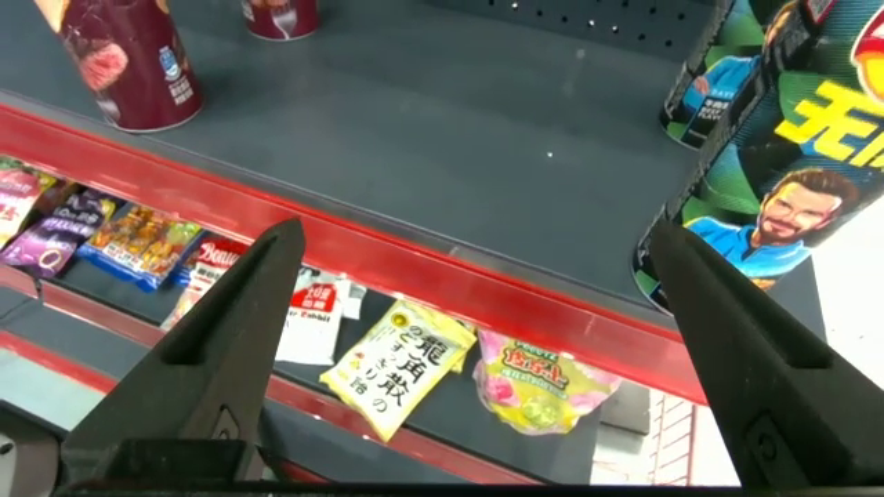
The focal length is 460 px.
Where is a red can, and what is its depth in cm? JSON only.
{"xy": [293, 22], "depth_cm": 40.1}
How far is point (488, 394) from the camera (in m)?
0.621
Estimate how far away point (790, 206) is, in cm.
17.7
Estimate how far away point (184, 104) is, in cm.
32.2
